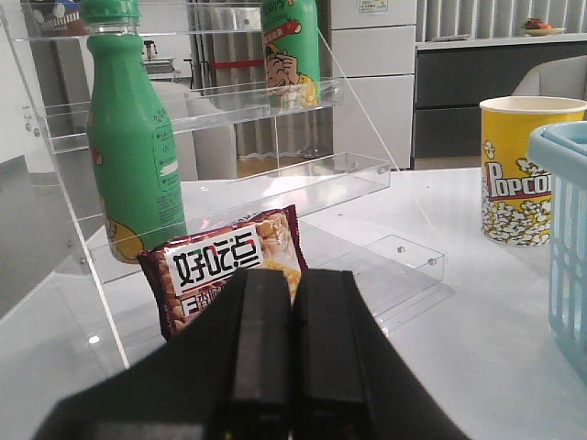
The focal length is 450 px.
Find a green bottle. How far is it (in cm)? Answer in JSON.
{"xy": [132, 146], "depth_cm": 34.4}
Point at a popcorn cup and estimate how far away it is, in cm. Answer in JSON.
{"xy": [518, 170], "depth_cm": 54.3}
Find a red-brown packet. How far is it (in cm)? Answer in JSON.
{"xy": [226, 262], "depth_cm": 36.1}
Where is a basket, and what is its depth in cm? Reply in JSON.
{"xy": [568, 229], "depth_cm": 35.1}
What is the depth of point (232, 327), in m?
0.09
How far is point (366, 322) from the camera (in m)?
0.09
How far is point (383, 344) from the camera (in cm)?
8.6
